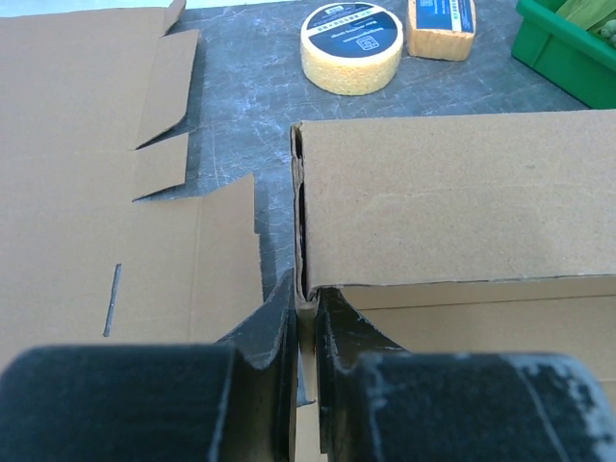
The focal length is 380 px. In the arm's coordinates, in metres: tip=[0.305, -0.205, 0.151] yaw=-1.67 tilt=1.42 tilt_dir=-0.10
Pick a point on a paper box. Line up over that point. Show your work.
Paper box: pixel (465, 230)
Going straight down, the gripper lands at: (307, 281)
Gap right in the image ≈ 0.042 m
Gap up in the image ≈ -0.011 m (as if seen from straight overhead; perspective puts the point's pixel above the landing spot)
Image right, in the arm's axes = (cos(yaw), sin(yaw)) = (cos(-1.67), sin(-1.67)) = (-0.099, -0.995)
Image up, in the arm's axes = (-sin(yaw), cos(yaw)) = (0.995, -0.099)
Move = gap right × image right + gap up × image up = 0.042 × (-0.099, -0.995) + (-0.011) × (0.995, -0.099) = (-0.015, -0.041) m
New position = tip + move = (0.305, -0.205) + (-0.015, -0.041) = (0.290, -0.246) m
Length of the move = √((-0.015)² + (-0.041)²) = 0.044 m
Lined up already (within 0.02 m)? 0.044 ≥ 0.02, so no
